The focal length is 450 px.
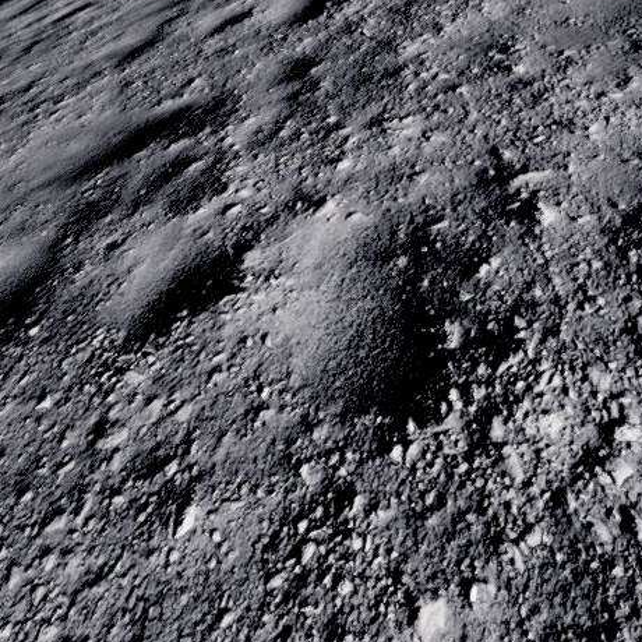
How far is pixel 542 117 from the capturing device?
7.61 ft

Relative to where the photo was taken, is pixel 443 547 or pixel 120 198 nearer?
pixel 443 547

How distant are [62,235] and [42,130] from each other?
213cm

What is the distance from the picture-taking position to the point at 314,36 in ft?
12.4

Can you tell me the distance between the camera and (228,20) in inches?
186

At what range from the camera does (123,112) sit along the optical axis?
3.75 m

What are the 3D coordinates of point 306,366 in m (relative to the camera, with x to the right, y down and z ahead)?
(-0.06, 0.16, 1.68)

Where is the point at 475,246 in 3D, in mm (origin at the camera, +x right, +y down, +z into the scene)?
(620, -313, 1875)

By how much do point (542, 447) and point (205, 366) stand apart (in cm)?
117

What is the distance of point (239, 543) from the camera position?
134 centimetres

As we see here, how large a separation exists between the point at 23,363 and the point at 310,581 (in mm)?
1638

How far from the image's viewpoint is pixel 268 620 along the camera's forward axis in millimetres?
1219

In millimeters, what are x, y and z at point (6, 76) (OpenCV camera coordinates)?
(-4390, -3419, 5607)

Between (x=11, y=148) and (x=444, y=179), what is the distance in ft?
13.1

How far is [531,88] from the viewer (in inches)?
98.7

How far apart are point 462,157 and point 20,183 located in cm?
330

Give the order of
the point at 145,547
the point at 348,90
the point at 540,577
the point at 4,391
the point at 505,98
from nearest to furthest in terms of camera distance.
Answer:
the point at 540,577, the point at 145,547, the point at 4,391, the point at 505,98, the point at 348,90

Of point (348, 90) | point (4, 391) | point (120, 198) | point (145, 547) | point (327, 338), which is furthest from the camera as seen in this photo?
point (348, 90)

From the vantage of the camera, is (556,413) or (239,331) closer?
(556,413)

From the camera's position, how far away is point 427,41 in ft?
10.4

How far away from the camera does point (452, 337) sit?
5.36 ft

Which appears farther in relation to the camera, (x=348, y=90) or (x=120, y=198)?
(x=348, y=90)

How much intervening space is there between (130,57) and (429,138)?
4.16 metres
